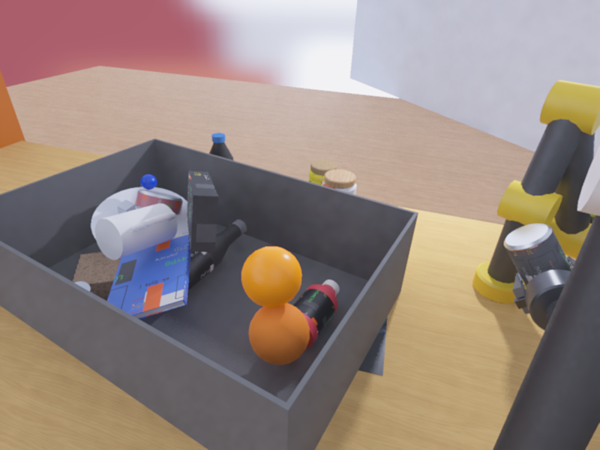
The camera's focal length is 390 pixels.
the mug located at [134, 231] camera distance (cm): 58.7
real distance the block located at [125, 206] to the mug located at [134, 231] (cm): 19.2
measured distance the ball located at [148, 181] to the box located at [202, 211] (cm): 23.5
shallower of the block located at [125, 206] and the box located at [202, 211]: box
viewer distance to the spot at pixel [379, 328] (cm): 62.9
